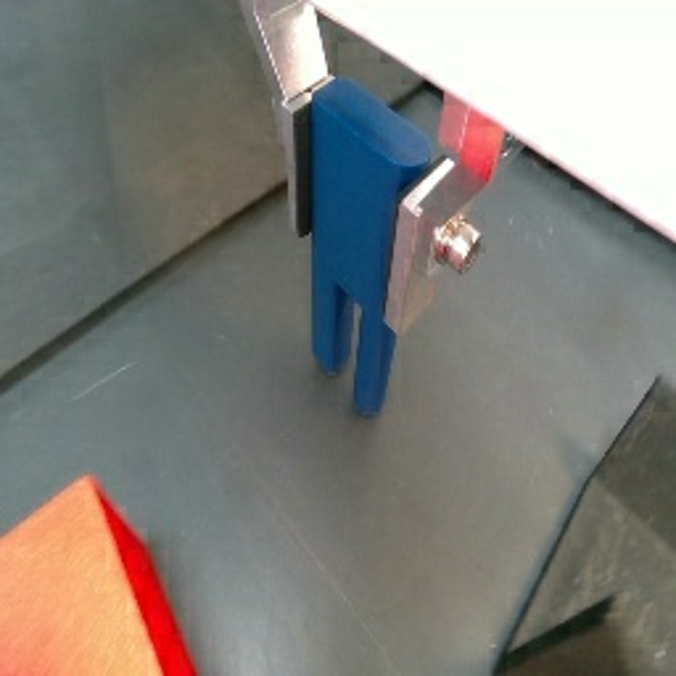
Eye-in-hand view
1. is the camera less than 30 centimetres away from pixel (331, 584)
Yes.
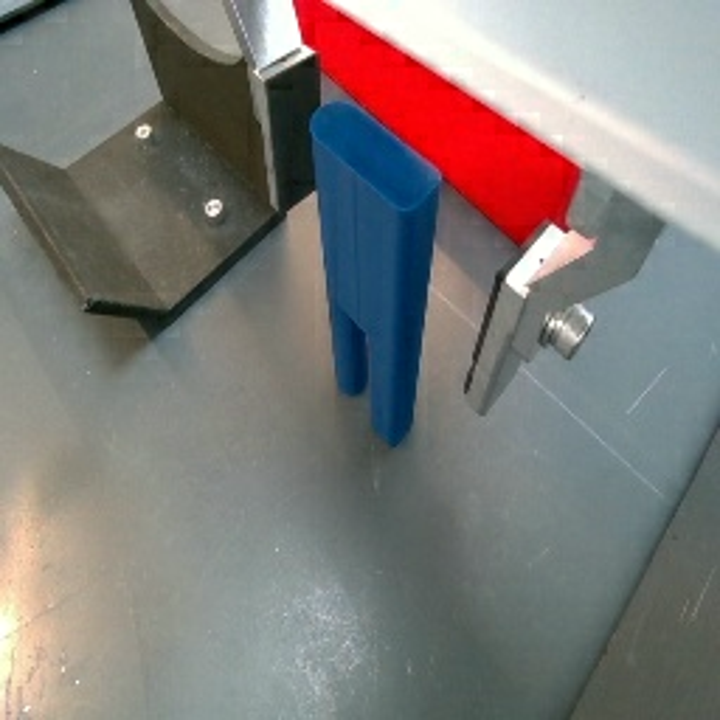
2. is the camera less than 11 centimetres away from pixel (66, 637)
No.
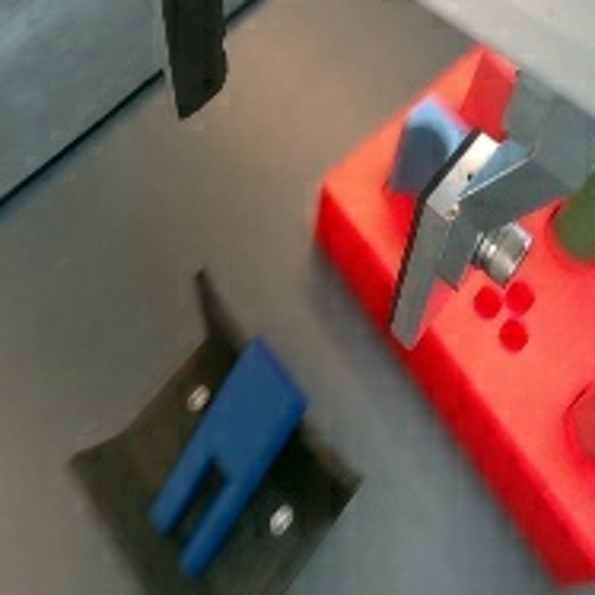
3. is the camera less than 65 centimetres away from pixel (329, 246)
Yes.
